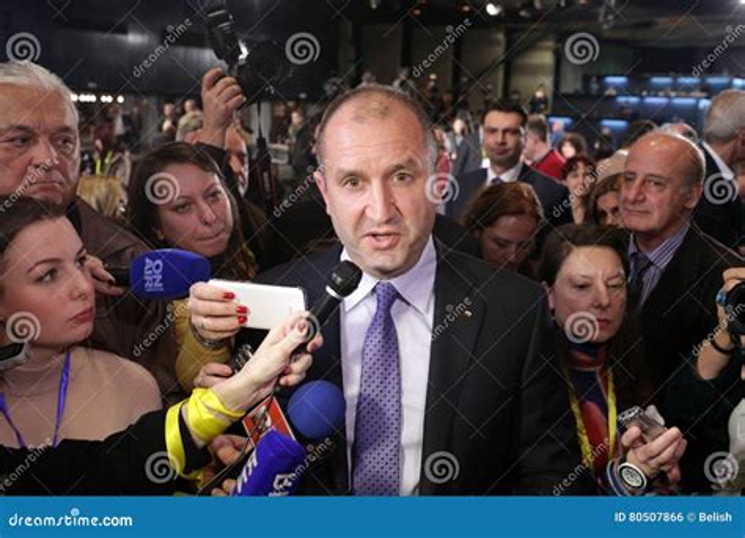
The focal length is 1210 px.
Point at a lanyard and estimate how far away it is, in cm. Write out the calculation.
Location: (582, 420)
Edges: (591, 467), (609, 368)
Apparent size = √((609 − 591)² + (467 − 368)²) = 101 px
Physical size ≈ 14.7 cm
Distance = focal length × physical size ÷ apparent size = 1210 × 14.7 ÷ 101 = 176.1 cm
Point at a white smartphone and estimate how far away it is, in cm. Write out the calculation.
Location: (264, 301)
Edges: (208, 282), (305, 309)
Apparent size = √((305 − 208)² + (309 − 282)²) = 101 px
Physical size ≈ 13.6 cm
Distance = focal length × physical size ÷ apparent size = 1210 × 13.6 ÷ 101 = 162.9 cm
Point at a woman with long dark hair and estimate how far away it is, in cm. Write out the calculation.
Location: (604, 361)
Edges: (569, 225), (638, 493)
Apparent size = √((638 − 569)² + (493 − 225)²) = 277 px
Physical size ≈ 42.1 cm
Distance = focal length × physical size ÷ apparent size = 1210 × 42.1 ÷ 277 = 183.9 cm
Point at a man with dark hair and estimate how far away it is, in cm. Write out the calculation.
Location: (422, 327)
Edges: (337, 101), (484, 491)
Apparent size = √((484 − 337)² + (491 − 101)²) = 417 px
Physical size ≈ 57.6 cm
Distance = focal length × physical size ÷ apparent size = 1210 × 57.6 ÷ 417 = 167.1 cm
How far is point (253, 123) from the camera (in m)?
1.975
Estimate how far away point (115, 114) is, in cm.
194.1
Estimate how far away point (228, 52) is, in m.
1.927
